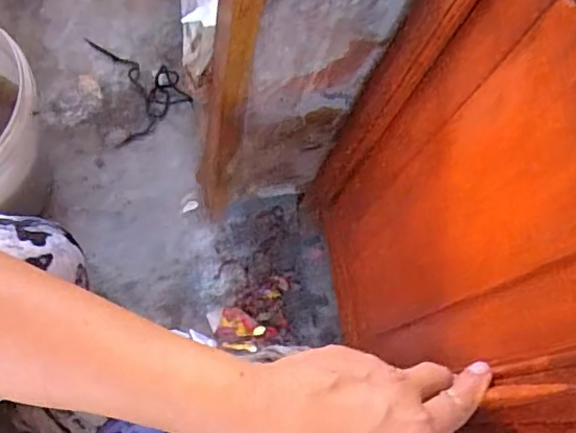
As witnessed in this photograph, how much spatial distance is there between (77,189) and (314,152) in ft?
1.23

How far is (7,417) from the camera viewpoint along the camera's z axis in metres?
0.72

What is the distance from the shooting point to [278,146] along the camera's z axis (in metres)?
0.71

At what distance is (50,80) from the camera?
945 mm

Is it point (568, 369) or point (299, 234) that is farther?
point (299, 234)

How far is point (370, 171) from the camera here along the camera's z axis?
0.61m

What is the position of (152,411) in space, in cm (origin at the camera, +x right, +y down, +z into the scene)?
(-6.9, 10.0, 29.9)

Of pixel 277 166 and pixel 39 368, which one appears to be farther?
pixel 277 166

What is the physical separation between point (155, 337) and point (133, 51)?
0.79 meters

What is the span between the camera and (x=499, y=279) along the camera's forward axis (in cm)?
40.2

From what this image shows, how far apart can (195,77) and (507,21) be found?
1.301 feet

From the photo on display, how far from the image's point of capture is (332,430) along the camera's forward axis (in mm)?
312

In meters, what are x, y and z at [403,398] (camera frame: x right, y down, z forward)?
(0.060, 0.098, 0.337)

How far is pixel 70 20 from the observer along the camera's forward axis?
1.01 m

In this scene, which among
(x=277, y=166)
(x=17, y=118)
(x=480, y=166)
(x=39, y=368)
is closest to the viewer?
(x=39, y=368)

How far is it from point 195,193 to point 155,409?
0.64m

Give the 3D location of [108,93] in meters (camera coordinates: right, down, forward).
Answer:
(-0.286, -0.196, 0.941)

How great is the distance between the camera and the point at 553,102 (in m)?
0.35

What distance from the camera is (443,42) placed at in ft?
1.50

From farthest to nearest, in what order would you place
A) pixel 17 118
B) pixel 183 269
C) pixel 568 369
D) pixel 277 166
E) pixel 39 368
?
pixel 183 269 > pixel 277 166 > pixel 17 118 > pixel 568 369 > pixel 39 368

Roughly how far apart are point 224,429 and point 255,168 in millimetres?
486

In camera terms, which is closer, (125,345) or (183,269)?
(125,345)

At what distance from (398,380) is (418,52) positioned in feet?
0.88
